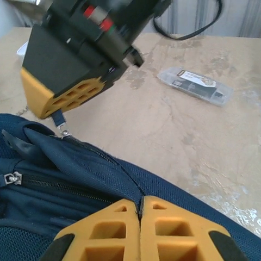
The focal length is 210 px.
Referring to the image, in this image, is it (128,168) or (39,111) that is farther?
(39,111)

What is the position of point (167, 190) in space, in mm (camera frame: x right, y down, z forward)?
(20, 32, 112)

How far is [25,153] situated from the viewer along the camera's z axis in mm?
172

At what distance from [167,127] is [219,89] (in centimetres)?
11.7

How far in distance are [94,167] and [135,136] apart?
21.1 centimetres

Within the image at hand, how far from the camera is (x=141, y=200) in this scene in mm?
85

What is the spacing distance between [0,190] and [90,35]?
5.79 inches

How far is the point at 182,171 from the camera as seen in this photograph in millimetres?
290

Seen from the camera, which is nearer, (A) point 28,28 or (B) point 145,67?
(B) point 145,67

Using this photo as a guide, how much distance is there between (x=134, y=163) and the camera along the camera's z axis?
0.308m

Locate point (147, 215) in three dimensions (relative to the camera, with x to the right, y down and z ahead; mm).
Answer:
(6, 29, 73)

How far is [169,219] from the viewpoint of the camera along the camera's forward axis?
71 mm

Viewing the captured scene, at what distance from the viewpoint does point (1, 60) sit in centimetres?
54.4

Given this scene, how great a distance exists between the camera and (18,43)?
0.593 meters

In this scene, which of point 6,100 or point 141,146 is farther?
point 6,100

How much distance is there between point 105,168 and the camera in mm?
128

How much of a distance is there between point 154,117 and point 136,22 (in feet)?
0.692
